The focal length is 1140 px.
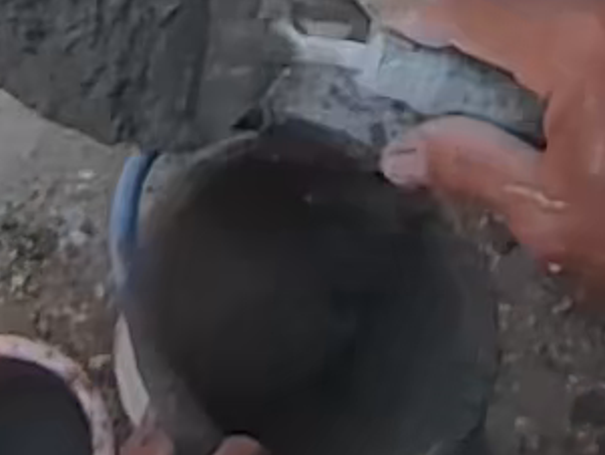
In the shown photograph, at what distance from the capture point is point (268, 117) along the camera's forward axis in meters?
0.791

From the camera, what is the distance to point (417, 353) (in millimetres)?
918

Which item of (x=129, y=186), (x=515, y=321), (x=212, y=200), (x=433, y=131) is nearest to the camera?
(x=433, y=131)

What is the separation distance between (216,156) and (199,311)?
162 mm

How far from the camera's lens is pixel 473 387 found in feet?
2.810

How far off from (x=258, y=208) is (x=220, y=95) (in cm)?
48.3

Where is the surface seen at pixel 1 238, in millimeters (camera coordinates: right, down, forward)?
(-417, 15, 1599)

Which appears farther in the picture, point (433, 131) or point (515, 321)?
point (515, 321)

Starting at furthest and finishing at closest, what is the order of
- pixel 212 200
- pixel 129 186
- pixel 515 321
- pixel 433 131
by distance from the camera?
1. pixel 515 321
2. pixel 212 200
3. pixel 129 186
4. pixel 433 131

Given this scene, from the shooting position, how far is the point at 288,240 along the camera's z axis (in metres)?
0.903

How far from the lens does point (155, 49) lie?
15.43 inches

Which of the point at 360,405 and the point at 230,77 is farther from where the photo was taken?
the point at 360,405

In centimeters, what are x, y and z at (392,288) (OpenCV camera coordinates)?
(7.2, 4.9, 91.2)

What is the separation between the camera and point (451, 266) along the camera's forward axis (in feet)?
2.913

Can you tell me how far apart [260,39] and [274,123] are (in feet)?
1.247

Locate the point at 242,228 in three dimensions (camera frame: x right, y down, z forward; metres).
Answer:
(-0.047, 0.001, 0.894)

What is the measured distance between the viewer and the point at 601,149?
1.138 ft

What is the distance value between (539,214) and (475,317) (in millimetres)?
521

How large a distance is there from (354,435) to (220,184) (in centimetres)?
23.6

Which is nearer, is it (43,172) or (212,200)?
(212,200)

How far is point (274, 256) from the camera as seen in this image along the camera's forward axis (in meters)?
0.905

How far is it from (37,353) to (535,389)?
2.188ft

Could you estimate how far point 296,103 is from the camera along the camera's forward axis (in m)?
0.792
